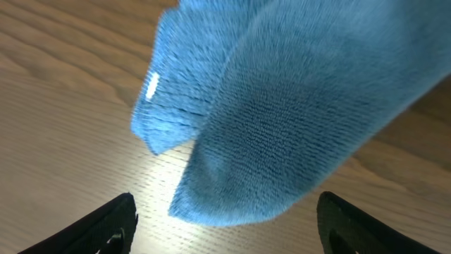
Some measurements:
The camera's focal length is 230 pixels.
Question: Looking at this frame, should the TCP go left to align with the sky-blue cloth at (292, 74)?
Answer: No

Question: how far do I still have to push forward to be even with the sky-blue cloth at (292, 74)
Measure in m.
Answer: Approx. 0.060 meters

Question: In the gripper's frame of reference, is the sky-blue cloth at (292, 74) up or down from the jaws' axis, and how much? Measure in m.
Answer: Up 0.044 meters

